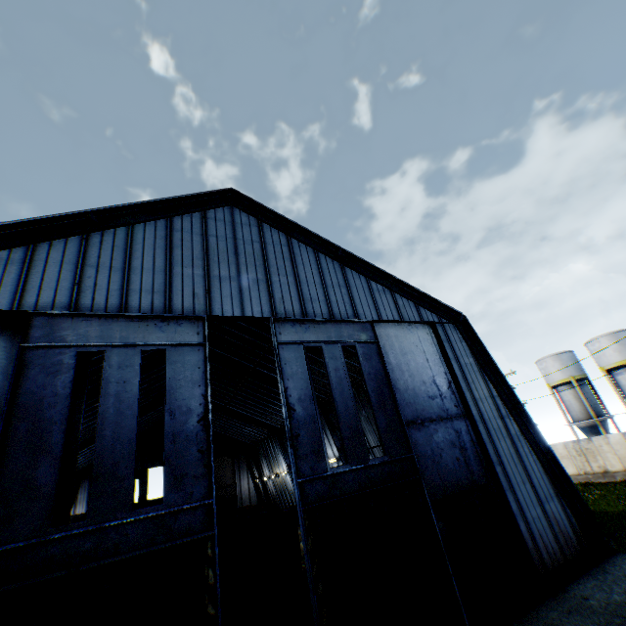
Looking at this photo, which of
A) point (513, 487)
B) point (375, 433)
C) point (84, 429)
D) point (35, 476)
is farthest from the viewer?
point (84, 429)

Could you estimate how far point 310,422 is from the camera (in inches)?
405

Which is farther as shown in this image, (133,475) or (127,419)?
(127,419)

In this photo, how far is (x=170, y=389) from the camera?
356 inches

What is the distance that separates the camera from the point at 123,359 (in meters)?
8.94

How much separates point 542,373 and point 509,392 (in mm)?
29880

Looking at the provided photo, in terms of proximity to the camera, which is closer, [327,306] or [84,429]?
[327,306]

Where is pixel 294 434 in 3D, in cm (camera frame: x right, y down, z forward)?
(-57, 384, 988)

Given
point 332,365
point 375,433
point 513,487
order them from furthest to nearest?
point 375,433 > point 513,487 > point 332,365

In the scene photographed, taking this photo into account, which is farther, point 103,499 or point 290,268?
point 290,268

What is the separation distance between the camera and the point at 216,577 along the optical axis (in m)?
7.41

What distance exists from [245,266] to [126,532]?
8873 mm

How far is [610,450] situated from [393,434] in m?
29.6

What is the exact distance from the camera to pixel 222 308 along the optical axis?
11203 mm

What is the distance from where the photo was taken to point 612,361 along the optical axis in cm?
3209

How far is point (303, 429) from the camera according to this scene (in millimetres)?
10070

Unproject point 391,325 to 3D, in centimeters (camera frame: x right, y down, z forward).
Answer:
(360, 56, 1431)

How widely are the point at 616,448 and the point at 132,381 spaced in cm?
3794

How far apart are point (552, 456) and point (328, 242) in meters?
14.0

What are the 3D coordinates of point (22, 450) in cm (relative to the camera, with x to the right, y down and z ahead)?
(-663, 314, 716)

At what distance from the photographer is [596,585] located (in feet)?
34.8

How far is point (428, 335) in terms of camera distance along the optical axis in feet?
49.2

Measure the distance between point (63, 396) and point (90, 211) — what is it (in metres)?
6.20
